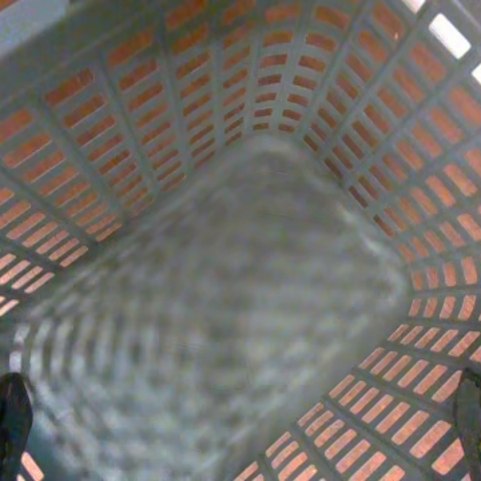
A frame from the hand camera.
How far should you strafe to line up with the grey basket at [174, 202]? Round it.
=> Looks like 7 cm to the left.
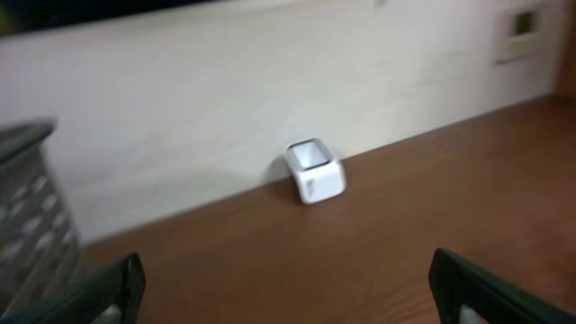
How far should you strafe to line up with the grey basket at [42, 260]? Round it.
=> Looks like 22 cm to the left.
